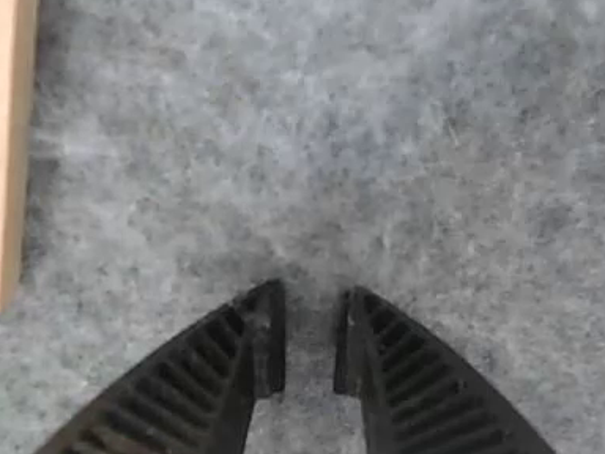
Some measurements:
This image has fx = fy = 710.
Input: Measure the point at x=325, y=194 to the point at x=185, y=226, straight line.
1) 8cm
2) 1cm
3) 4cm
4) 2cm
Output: 4
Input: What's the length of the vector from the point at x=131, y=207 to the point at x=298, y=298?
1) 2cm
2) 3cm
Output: 2
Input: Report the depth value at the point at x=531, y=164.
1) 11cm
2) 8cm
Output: 1
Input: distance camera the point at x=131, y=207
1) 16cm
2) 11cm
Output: 2
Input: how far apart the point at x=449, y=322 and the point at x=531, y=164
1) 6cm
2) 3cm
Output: 2
